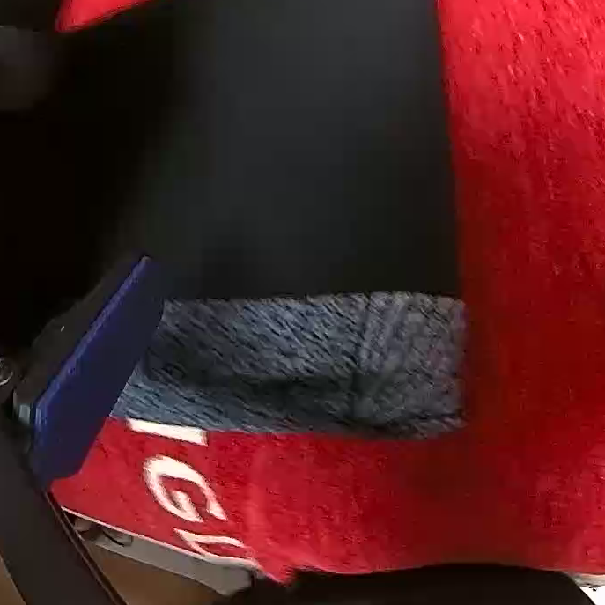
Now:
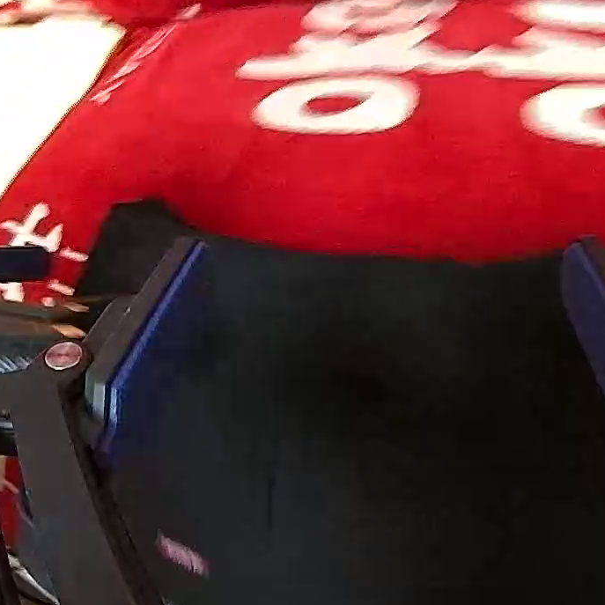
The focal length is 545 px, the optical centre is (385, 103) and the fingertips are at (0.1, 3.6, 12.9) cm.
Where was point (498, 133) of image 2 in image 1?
out of view
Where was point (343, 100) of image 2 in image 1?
out of view
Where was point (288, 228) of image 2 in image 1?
[100, 9]
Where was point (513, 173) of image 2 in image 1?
out of view
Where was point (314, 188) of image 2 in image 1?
out of view
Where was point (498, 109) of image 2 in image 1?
out of view
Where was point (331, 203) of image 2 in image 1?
out of view
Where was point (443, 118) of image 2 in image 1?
out of view
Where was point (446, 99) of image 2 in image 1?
out of view
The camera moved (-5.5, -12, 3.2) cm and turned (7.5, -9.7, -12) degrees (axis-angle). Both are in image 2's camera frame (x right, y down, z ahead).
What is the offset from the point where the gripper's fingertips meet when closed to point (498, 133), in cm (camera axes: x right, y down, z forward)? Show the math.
Match in image 1: out of view, so can't triangulate
Depth by eye ≈ 33.3 cm
Right of the camera = (x - centre x) × depth / focal length = (498 - 385) × 33.3 / 545 = 6.9 cm
Down from the camera = (y - centre y) × depth / focal length = (133 - 103) × 33.3 / 545 = 1.8 cm
From the fingertips = (right, down, depth) - fingertips = (6.9, 1.8, 33.3) - (0.1, 3.6, 12.9) = (6.8, -1.8, 20.4) cm
Would closing now pinch that exact spot? no
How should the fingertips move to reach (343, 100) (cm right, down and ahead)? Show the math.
Match in image 1: out of view, so can't triangulate
Depth by eye ≈ 39.3 cm
Right of the camera = (x - centre x) × depth / focal length = (343 - 385) × 39.3 / 545 = -3.0 cm
Down from the camera = (y - centre y) × depth / focal length = (100 - 103) × 39.3 / 545 = -0.2 cm
From the fingertips = (right, down, depth) - fingertips = (-3.0, -0.2, 39.3) - (0.1, 3.6, 12.9) = (-3.1, -3.8, 26.4) cm
Would closing now pinch that exact spot? no
